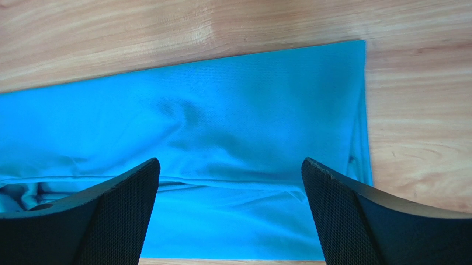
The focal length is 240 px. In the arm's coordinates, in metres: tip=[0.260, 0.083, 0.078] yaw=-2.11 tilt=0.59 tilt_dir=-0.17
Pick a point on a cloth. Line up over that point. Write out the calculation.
Cloth: at (230, 116)
Going straight down, the gripper lands at: (249, 128)
Gap right in the image ≈ -0.017 m
Gap up in the image ≈ 0.009 m
Image right, in the arm's axes = (cos(yaw), sin(yaw)) = (cos(-2.11), sin(-2.11)) = (-0.513, -0.858)
Image up, in the arm's axes = (-sin(yaw), cos(yaw)) = (0.858, -0.513)
Move = gap right × image right + gap up × image up = -0.017 × (-0.513, -0.858) + 0.009 × (0.858, -0.513) = (0.016, 0.010) m
New position = tip + move = (0.260, 0.083) + (0.016, 0.010) = (0.276, 0.093) m
Distance to move = √(0.016² + 0.010²) = 0.019 m
Already lined up (within 0.02 m)? 0.019 < 0.02, so yes
